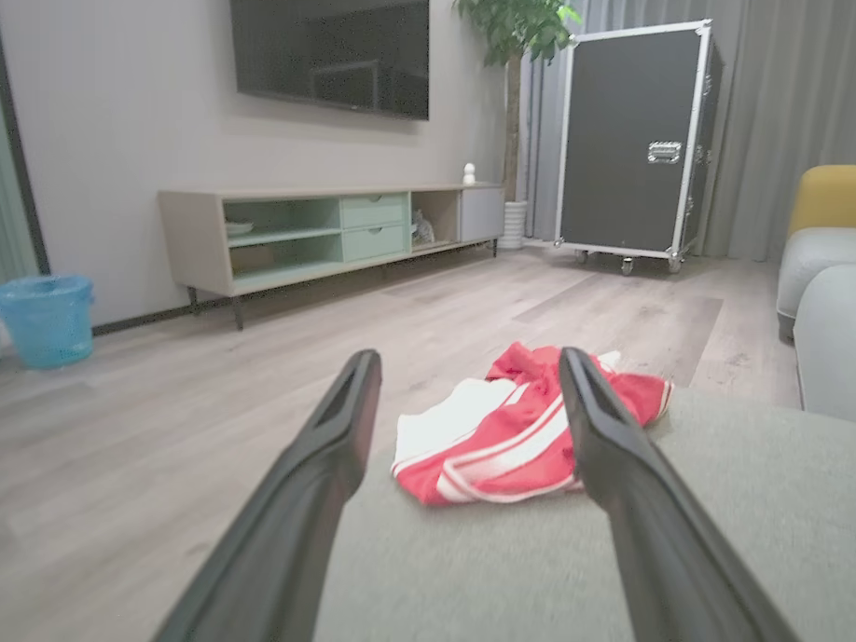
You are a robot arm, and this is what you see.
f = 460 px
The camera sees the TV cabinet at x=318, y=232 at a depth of 1.92 m.
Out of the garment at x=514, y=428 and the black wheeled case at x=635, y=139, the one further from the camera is the black wheeled case.
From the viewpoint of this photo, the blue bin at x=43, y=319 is 1.31 m away.
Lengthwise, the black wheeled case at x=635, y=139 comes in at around 1.26 m.
